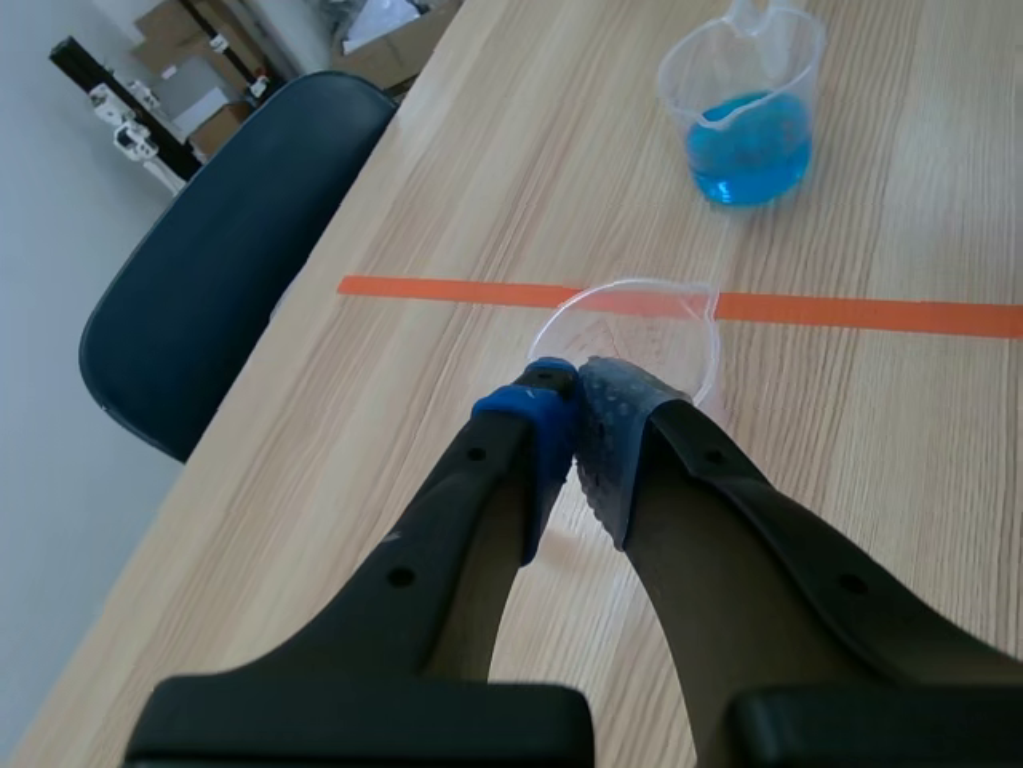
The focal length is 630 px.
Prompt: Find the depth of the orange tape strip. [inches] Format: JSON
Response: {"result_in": 12.7}

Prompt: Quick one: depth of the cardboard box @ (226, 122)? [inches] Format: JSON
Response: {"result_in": 81.1}

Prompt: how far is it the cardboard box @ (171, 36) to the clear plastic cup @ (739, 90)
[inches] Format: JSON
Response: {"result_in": 95.1}

